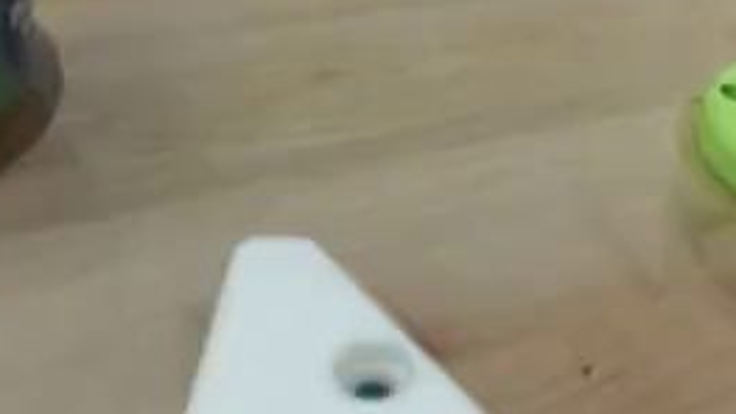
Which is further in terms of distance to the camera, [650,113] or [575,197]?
[650,113]

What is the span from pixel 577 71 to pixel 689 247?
0.353ft

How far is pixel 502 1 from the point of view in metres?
0.48

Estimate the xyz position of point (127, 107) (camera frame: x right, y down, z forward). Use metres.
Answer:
(-0.092, -0.039, 0.410)

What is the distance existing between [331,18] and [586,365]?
0.668 feet

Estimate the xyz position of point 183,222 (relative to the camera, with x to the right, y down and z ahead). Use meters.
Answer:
(-0.064, 0.005, 0.372)

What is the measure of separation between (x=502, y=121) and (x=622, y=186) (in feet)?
0.19

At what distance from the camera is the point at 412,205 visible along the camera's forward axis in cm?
38.6

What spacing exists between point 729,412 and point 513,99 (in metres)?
0.16

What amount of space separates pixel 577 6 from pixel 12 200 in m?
0.27

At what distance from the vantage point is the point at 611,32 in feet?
1.56

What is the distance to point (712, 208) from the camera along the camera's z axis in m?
0.40

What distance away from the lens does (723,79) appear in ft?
1.39

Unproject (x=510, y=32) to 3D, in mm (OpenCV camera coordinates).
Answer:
(67, -82, 467)

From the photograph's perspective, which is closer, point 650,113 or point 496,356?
point 496,356

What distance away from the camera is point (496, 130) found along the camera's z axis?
0.42m

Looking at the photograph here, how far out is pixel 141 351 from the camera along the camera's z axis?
0.33 m

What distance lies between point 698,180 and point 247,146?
182 millimetres

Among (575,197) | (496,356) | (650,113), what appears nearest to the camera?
(496,356)

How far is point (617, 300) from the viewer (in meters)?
0.36

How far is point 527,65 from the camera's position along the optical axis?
1.482 feet

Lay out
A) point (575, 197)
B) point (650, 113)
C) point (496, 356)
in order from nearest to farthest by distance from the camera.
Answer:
1. point (496, 356)
2. point (575, 197)
3. point (650, 113)

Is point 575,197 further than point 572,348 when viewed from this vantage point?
Yes
